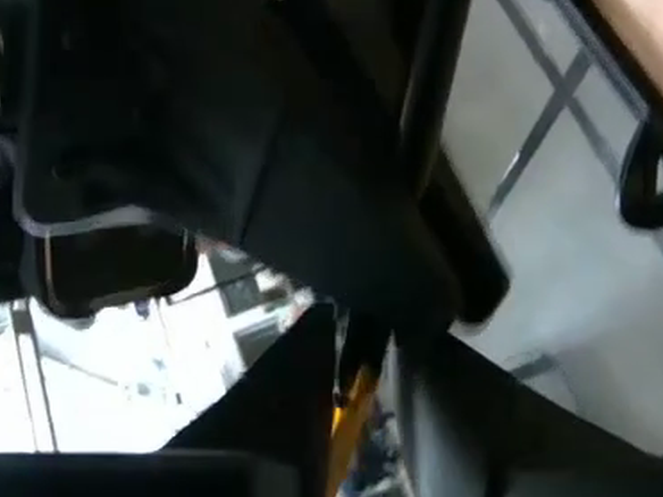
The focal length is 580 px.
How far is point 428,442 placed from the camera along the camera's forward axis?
0.085 m

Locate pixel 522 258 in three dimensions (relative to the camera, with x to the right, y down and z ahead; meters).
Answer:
(0.957, 0.048, 2.919)

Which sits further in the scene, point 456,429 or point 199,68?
point 199,68

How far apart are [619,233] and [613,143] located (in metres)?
0.341

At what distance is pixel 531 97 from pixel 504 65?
0.213 m

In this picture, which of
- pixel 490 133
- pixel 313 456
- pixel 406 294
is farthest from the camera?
pixel 490 133

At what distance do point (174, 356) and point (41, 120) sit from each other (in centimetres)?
351.9

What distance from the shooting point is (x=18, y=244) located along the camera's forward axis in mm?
160

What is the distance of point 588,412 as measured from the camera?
283.0cm

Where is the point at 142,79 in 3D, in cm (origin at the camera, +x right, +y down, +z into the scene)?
(-3.4, -3.0, 10.3)

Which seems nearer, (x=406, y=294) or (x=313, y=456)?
(x=313, y=456)

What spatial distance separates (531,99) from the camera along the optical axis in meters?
2.303

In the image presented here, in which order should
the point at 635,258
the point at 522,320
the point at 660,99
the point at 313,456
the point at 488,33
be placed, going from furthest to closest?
the point at 522,320, the point at 488,33, the point at 635,258, the point at 660,99, the point at 313,456

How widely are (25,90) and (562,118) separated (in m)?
2.280

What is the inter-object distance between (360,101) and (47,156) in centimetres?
5.8

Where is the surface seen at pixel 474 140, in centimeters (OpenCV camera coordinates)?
(73.6, -56.0, 298.7)

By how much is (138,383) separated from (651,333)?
106.02 inches

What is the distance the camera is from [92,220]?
11.5 cm

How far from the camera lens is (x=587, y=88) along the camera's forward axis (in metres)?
1.938

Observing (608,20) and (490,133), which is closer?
(608,20)

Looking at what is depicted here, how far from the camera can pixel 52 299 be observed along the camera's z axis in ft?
0.527

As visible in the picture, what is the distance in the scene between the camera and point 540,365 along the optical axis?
120.62 inches

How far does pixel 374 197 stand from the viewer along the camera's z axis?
8.9 centimetres
